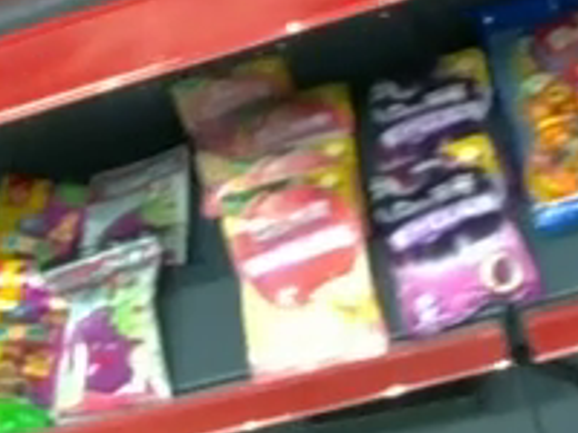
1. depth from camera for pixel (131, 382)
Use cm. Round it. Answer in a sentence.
Looking through the camera, pixel (131, 382) is about 79 centimetres away.
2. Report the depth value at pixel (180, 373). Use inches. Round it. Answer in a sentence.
The z-distance from the camera to pixel (180, 373) is 31 inches.
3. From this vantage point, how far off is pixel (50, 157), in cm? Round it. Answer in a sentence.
The depth of pixel (50, 157) is 95 centimetres.
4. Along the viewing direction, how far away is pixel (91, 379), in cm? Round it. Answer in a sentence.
The camera is separated from pixel (91, 379) by 80 centimetres.
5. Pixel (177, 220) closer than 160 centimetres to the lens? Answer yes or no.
yes
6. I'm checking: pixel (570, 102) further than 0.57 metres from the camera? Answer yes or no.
yes
